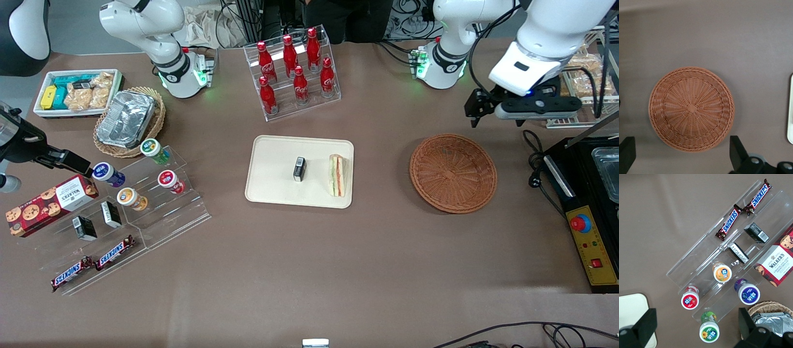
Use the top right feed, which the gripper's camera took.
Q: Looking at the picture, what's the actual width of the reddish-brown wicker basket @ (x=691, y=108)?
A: about 291mm
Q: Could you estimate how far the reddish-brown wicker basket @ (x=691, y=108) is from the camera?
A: about 585mm
